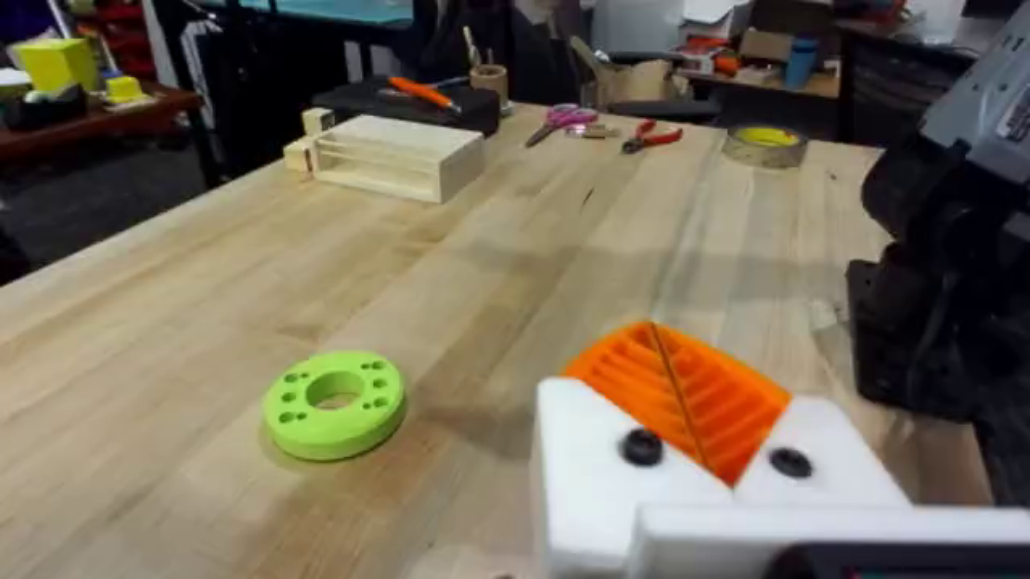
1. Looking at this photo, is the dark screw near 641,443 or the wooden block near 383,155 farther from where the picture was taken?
The wooden block
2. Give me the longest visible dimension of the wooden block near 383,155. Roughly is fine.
0.21 m
